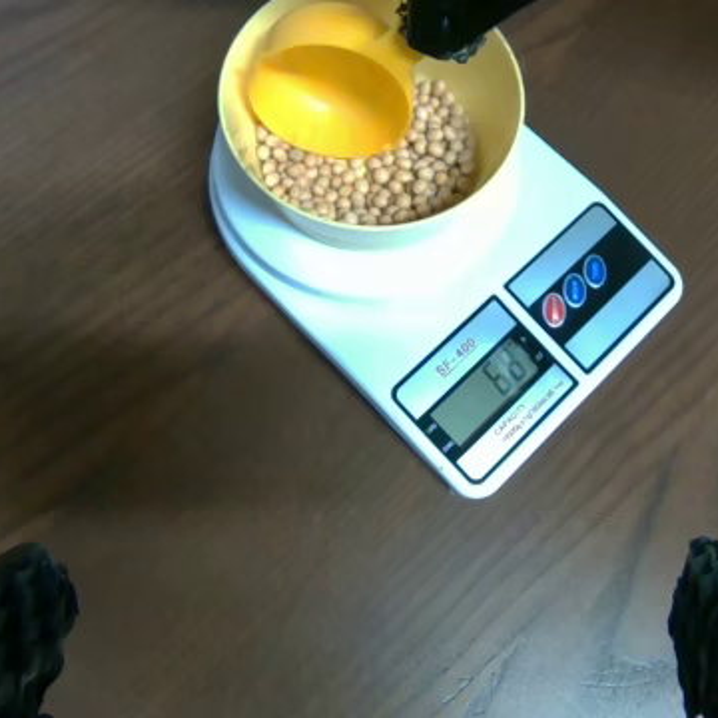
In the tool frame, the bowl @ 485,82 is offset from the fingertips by 2 in right, 2 in up and 9 in forward.
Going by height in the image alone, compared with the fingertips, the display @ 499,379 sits higher.
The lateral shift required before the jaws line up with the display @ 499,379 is 2 in right.
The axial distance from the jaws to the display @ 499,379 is 7 in.
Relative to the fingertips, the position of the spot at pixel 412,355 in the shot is higher.
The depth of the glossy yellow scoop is 10 in.
